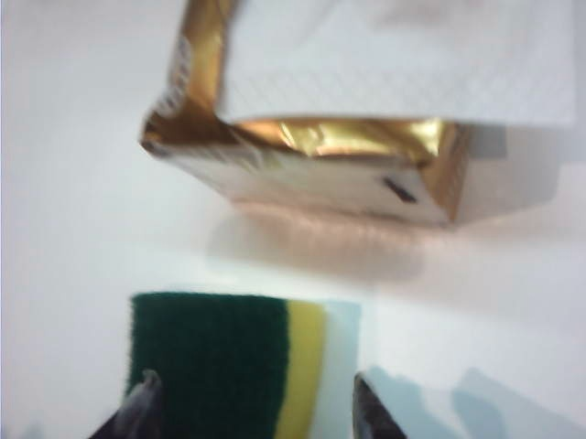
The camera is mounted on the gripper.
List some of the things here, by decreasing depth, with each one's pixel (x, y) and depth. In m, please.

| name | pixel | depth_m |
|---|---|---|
| green and yellow sponge | [246, 367] | 0.137 |
| white paper napkin | [500, 61] | 0.097 |

